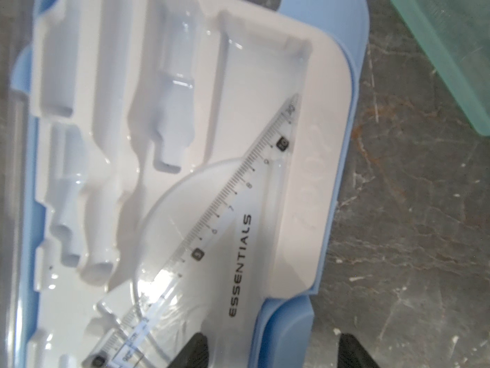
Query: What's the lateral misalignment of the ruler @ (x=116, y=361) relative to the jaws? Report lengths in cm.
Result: 6.1 cm to the left or so.
